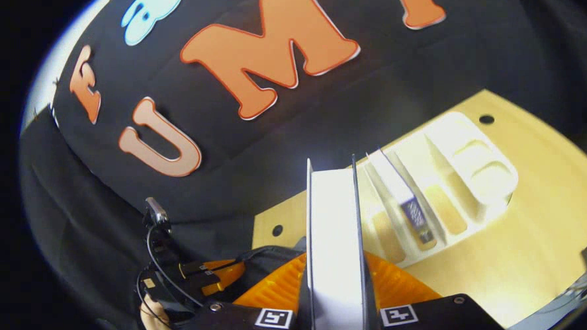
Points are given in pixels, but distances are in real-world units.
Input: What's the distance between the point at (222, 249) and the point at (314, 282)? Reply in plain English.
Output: Measured in 3D, the distance from the point at (222, 249) to the point at (314, 282) is 1.079 metres.
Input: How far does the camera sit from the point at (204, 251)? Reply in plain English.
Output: The point at (204, 251) appears at a camera distance of 0.984 metres.
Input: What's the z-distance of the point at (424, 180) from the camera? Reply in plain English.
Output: As far as I can tell, the point at (424, 180) is 0.483 metres from the camera.
